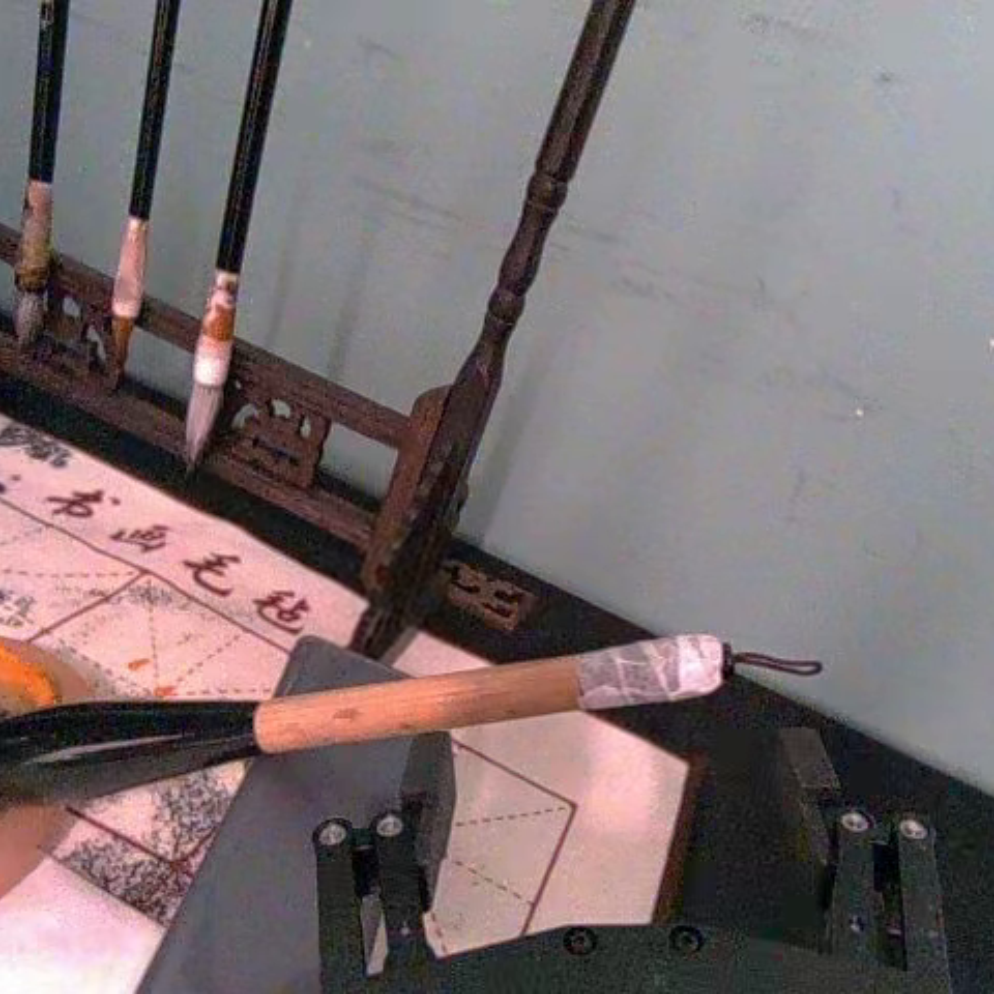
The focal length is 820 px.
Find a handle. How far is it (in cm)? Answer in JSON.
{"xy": [678, 667], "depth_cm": 18.3}
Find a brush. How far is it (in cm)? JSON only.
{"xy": [214, 357], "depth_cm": 30.2}
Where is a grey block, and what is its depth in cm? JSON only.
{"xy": [241, 937], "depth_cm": 17.5}
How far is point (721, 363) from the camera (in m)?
0.39
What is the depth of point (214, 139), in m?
0.42
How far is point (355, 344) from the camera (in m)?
0.44
